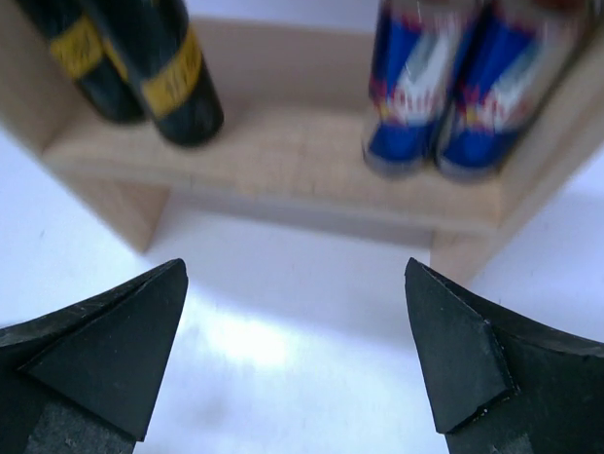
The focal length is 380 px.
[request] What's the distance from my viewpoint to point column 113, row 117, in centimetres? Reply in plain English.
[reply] Point column 113, row 117 appears at a camera distance of 31.2 cm.
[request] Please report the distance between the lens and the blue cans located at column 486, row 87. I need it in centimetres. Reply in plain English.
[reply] The camera sees the blue cans located at column 486, row 87 at a depth of 21.3 cm.
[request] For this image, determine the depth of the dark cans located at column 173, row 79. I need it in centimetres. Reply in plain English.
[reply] From where the picture was taken, the dark cans located at column 173, row 79 is about 24.6 cm away.
